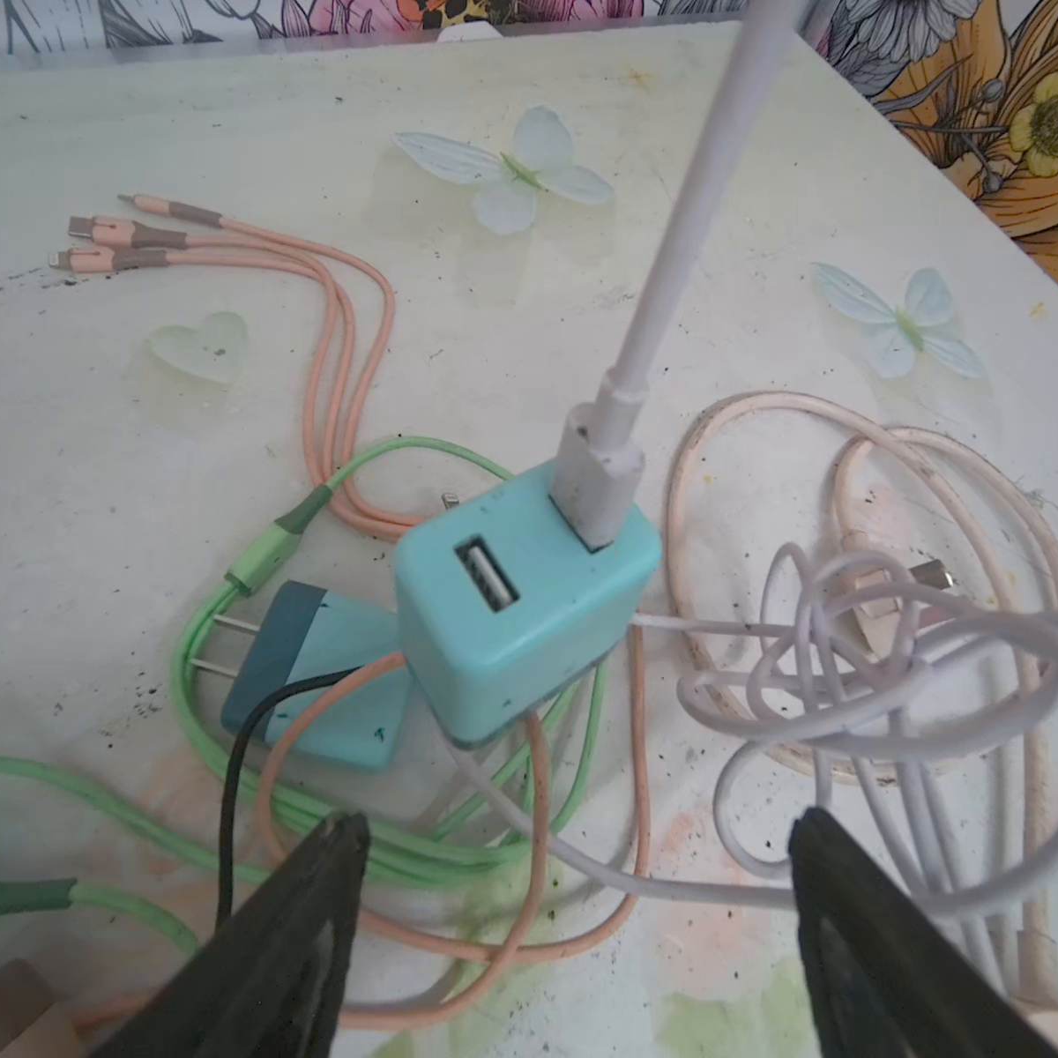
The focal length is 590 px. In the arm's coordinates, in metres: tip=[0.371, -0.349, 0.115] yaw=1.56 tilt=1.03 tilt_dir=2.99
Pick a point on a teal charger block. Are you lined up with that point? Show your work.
Teal charger block: at (524, 595)
Going straight down, the gripper lands at: (499, 873)
Gap right in the image ~ -0.013 m (measured parallel to the ground, though from here the point appears right of the landing spot)
Gap up in the image ~ 0.032 m
Image right, in the arm's axes = (cos(yaw), sin(yaw)) = (cos(1.56), sin(1.56)) = (0.011, 1.000)
Image up, in the arm's axes = (-sin(yaw), cos(yaw)) = (-1.000, 0.011)
Move = gap right * image right + gap up * image up = -0.013 * (0.011, 1.000) + 0.032 * (-1.000, 0.011) = (-0.032, -0.013) m
Goal = tip + move = (0.371, -0.349) + (-0.032, -0.013) = (0.339, -0.362) m
Distance to move = sqrt((-0.032)**2 + (-0.013)**2) = 0.035 m
Lined up (within 0.02 m)? 0.035 >= 0.02, so no
